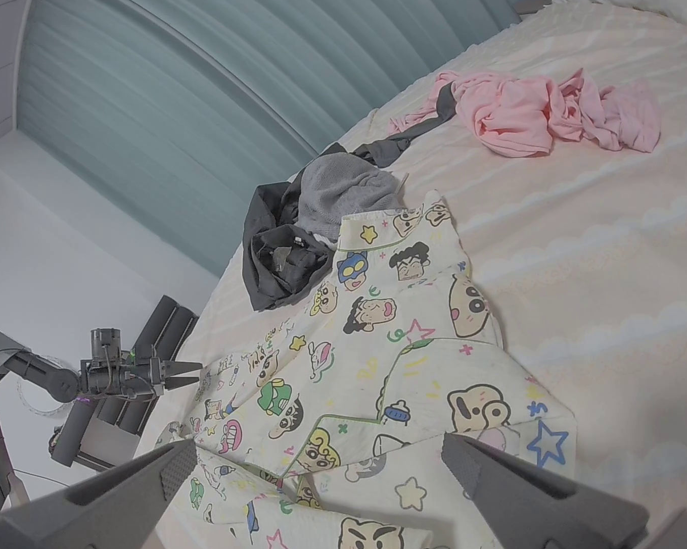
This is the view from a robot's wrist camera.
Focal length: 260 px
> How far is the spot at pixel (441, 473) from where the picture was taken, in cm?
13.2 cm
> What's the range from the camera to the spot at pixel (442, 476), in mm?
130 mm
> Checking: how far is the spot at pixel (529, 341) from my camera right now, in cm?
15.4 cm
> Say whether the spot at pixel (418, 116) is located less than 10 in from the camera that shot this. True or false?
false
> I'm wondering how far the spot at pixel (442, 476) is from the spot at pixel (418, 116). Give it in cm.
64.3 cm
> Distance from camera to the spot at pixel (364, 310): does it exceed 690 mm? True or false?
false
